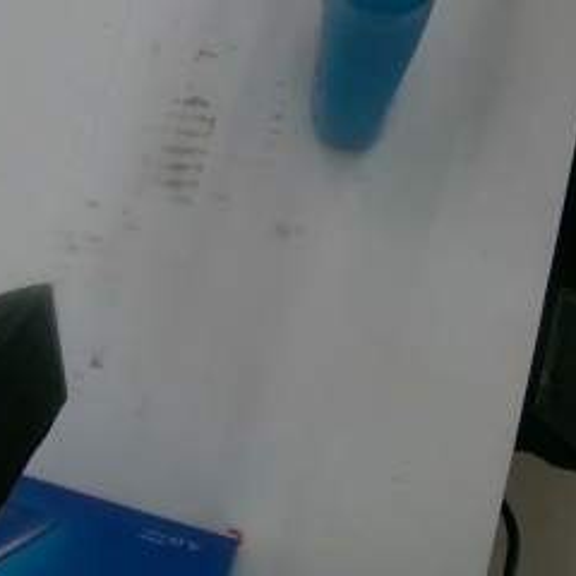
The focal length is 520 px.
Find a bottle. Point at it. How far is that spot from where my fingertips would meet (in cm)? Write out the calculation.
Where the fingertips would meet: at (292, 323), depth ≈ 11.4 cm
Bottle: at (373, 30), depth ≈ 20.0 cm
Ahead = object depth - fingertip depth = 20.0 - 11.4 = 8.6 cm
Right of the fingertips ≈ 3.9 cm
Down from the fingertips ≈ -10.7 cm
Distance = sqrt(ahead^2 + right^2 + down^2) = sqrt(8.6^2 + 3.9^2 + (-10.7)^2) = 14.3 cm
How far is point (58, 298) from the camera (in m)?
0.34
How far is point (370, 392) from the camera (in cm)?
31.3
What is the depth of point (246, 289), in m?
0.33
